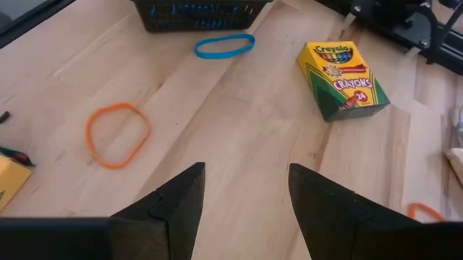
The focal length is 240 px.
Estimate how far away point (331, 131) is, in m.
0.26
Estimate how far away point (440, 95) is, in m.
0.33
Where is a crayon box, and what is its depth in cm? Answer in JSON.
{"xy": [344, 81], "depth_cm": 26.5}
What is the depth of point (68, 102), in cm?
21.9
